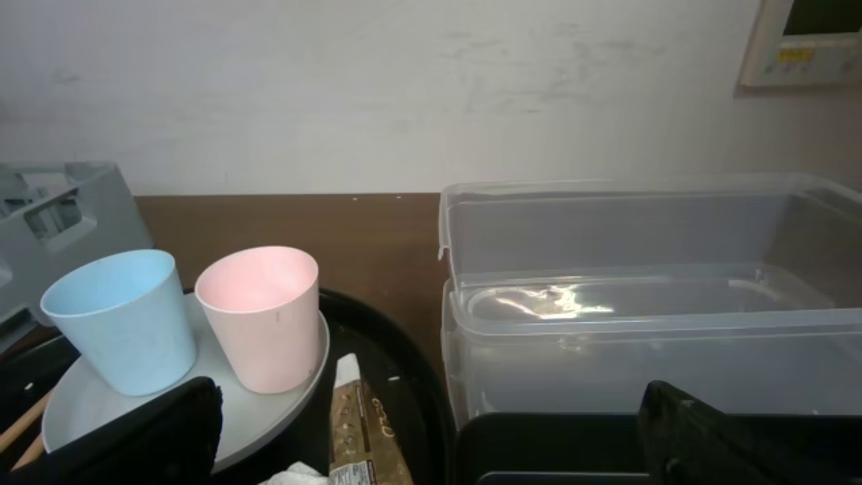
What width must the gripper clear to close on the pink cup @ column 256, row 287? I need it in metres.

From the image, the width of the pink cup @ column 256, row 287 is estimated at 0.066 m.

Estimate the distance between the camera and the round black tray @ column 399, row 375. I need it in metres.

Relative to the camera, the round black tray @ column 399, row 375 sits at a depth of 0.322 m.

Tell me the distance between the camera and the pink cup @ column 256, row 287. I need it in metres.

Along the camera's viewing axis, the pink cup @ column 256, row 287 is 0.317 m out.

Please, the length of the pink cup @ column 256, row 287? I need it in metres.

The estimate for the length of the pink cup @ column 256, row 287 is 0.102 m.

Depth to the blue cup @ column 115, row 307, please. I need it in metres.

By my estimate, the blue cup @ column 115, row 307 is 0.264 m from the camera.

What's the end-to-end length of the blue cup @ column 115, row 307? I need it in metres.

At its longest, the blue cup @ column 115, row 307 measures roughly 0.101 m.

